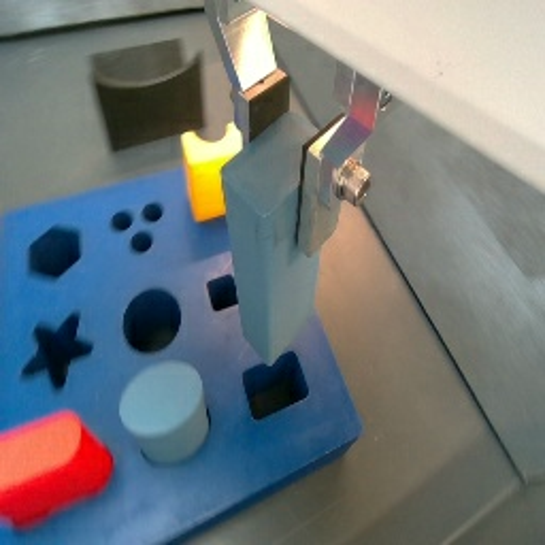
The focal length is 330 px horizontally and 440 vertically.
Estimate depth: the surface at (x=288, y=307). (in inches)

7 inches

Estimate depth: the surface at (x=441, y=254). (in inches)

13 inches

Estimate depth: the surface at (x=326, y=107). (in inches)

17 inches

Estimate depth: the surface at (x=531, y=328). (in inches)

11 inches

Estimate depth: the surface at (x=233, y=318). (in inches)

10 inches

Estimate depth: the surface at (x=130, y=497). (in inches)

8 inches

